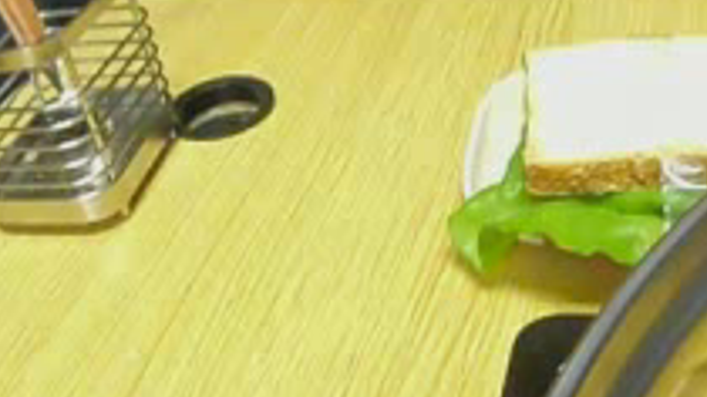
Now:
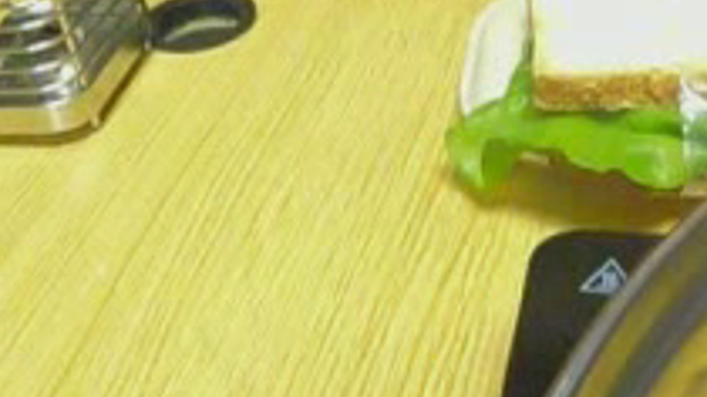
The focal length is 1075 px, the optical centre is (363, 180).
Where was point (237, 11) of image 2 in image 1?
[256, 98]
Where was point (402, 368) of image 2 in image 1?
out of view
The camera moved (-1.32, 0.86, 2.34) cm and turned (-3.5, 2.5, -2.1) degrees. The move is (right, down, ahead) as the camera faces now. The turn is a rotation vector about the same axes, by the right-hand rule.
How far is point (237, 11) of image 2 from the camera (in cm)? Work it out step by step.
In image 1: (256, 98)
Lens distortion: too large to triangulate
Depth by eye ~ 56.6 cm
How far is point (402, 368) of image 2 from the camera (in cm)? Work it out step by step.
In image 1: out of view, so can't triangulate
Depth by eye ~ 37.0 cm
